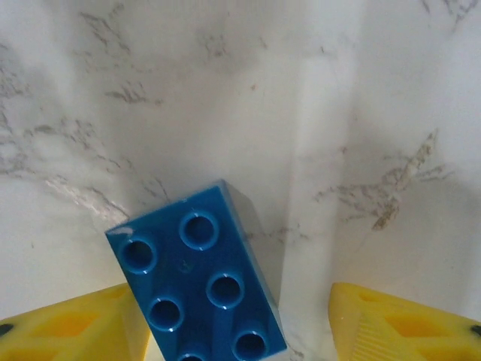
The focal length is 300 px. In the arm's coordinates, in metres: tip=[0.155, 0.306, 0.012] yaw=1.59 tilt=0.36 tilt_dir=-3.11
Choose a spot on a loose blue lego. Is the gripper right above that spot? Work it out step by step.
Loose blue lego: pixel (198, 289)
Spot straight below the gripper: (242, 297)
Offset right in the picture ≈ -0.011 m
Offset up in the picture ≈ 0.010 m
Picture right, in the arm's axes = (cos(yaw), sin(yaw)) = (cos(1.59), sin(1.59)) = (-0.019, 1.000)
Picture up, in the arm's axes = (-sin(yaw), cos(yaw)) = (-1.000, -0.019)
Move = offset right × picture right + offset up × picture up = -0.011 × (-0.019, 1.000) + 0.010 × (-1.000, -0.019) = (-0.010, -0.011) m
Goal = tip + move = (0.155, 0.306) + (-0.010, -0.011) = (0.145, 0.295) m
Length of the move = √((-0.010)² + (-0.011)²) = 0.015 m
Lined up (within 0.02 m)? 0.015 < 0.02, so yes
